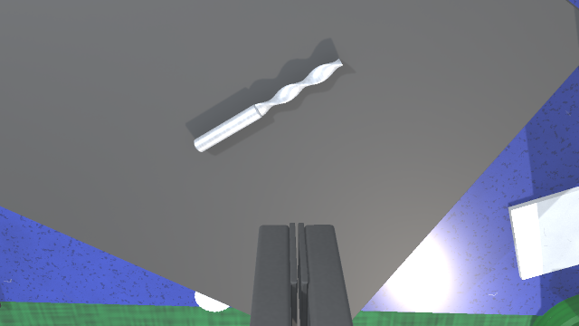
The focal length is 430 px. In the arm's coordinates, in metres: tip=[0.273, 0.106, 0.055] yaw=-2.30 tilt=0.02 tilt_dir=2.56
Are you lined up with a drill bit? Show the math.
Drill bit: at (263, 107)
Going straight down, the gripper lands at: (290, 120)
Error right in the picture ≈ -0.012 m
Error up in the picture ≈ 0.008 m
Picture right, in the arm's axes = (cos(yaw), sin(yaw)) = (cos(-2.30), sin(-2.30)) = (-0.666, -0.746)
Picture up, in the arm's axes = (-sin(yaw), cos(yaw)) = (0.746, -0.666)
Move = error right * picture right + error up * picture up = -0.012 * (-0.666, -0.746) + 0.008 * (0.746, -0.666) = (0.014, 0.004) m
New position = tip + move = (0.273, 0.106) + (0.014, 0.004) = (0.287, 0.110) m
Length of the move = sqrt(0.014^2 + 0.004^2) = 0.015 m
Lined up (within 0.02 m)? 0.015 < 0.02, so yes
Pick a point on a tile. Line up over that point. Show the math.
Tile: at (546, 233)
Going straight down, the gripper lands at: (290, 120)
Error right in the picture ≈ 0.193 m
Error up in the picture ≈ -0.120 m
Picture right, in the arm's axes = (cos(yaw), sin(yaw)) = (cos(-2.30), sin(-2.30)) = (-0.666, -0.746)
Picture up, in the arm's axes = (-sin(yaw), cos(yaw)) = (0.746, -0.666)
Move = error right * picture right + error up * picture up = 0.193 * (-0.666, -0.746) + (-0.120) * (0.746, -0.666) = (-0.218, -0.064) m
New position = tip + move = (0.273, 0.106) + (-0.218, -0.064) = (0.055, 0.042) m
Length of the move = sqrt((-0.218)^2 + (-0.064)^2) = 0.227 m
Already lined up (within 0.02 m)? 0.227 >= 0.02, so no
